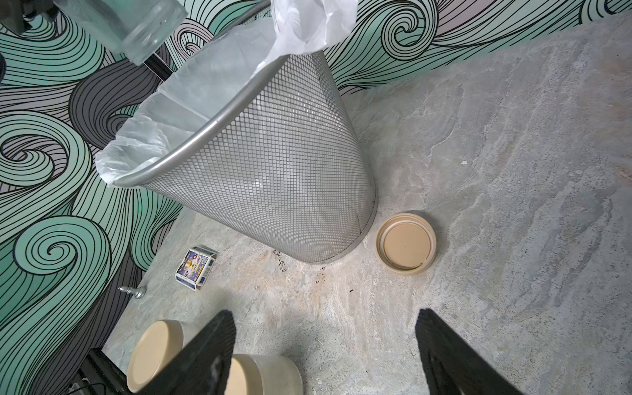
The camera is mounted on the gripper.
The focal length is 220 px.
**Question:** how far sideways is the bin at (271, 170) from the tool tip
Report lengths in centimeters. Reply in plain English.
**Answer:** For the fingers to line up with the bin at (271, 170), the hand should shift 4.7cm left.

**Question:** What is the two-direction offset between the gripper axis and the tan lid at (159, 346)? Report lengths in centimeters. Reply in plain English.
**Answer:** To center the tan lid at (159, 346) on the tool axis, the gripper moves 23.1cm left and 22.8cm down.

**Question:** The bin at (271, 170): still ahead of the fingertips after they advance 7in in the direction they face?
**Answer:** no

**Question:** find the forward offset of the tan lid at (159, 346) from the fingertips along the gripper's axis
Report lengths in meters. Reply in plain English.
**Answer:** The along-axis distance from the fingertips to the tan lid at (159, 346) works out to 0.126m.

